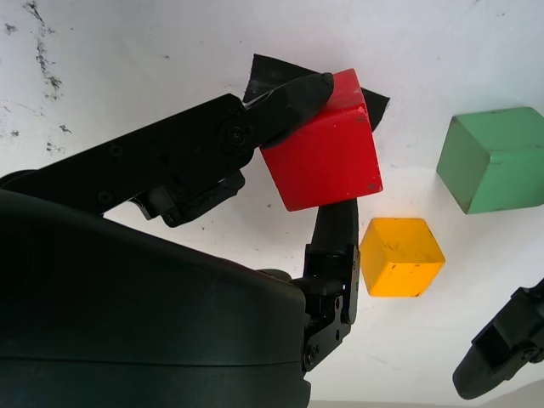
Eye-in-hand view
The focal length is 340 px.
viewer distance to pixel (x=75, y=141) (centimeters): 21.4
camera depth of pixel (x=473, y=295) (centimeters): 43.5
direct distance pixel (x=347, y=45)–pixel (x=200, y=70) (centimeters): 8.5
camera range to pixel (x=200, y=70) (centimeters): 19.0
